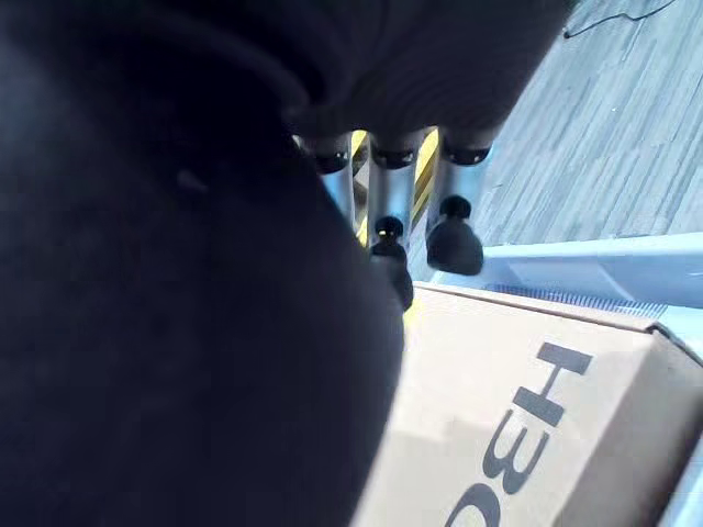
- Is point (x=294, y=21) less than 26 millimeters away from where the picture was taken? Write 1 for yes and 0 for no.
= 0
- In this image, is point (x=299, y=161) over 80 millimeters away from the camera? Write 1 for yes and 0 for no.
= 0
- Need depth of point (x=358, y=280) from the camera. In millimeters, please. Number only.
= 67
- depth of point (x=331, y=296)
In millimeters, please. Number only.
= 62
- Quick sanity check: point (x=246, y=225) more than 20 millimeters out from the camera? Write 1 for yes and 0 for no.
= 1
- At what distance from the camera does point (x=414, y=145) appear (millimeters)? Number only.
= 101
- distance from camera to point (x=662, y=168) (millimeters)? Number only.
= 856
